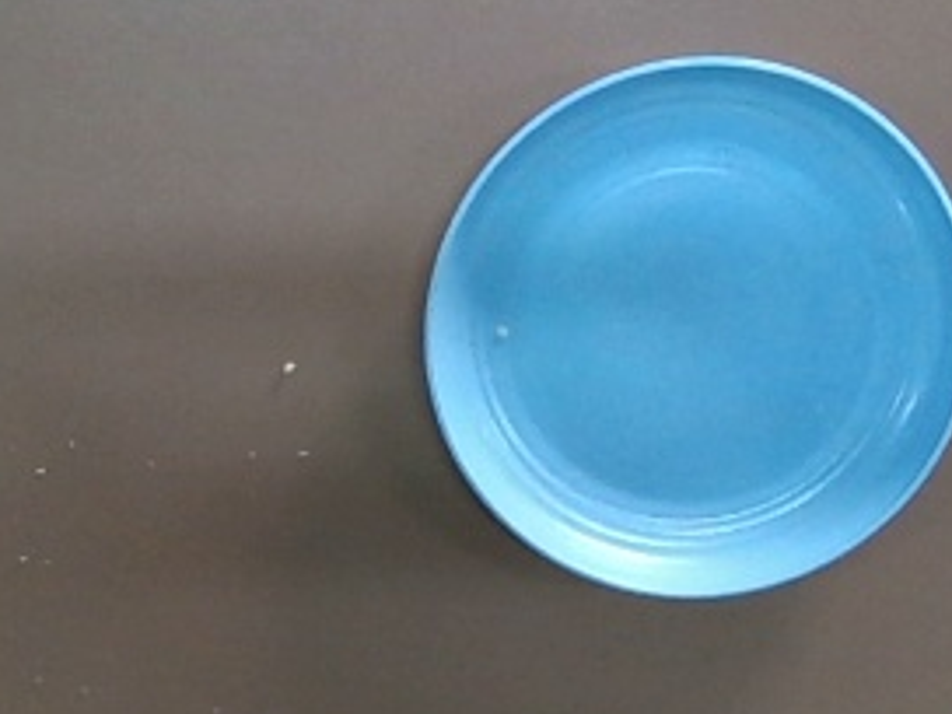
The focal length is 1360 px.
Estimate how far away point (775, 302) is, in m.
0.502
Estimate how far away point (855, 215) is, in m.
0.492
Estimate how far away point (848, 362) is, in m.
0.505
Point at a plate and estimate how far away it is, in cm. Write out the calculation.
Pixel: (705, 313)
Edges: (505, 523), (899, 129)
Size in the image = √((899 - 505)² + (523 - 129)²) = 557 px
Physical size ≈ 19.9 cm
Distance from the camera = focal length · physical size / size in the image = 1360 · 19.9 / 557 = 48.6 cm
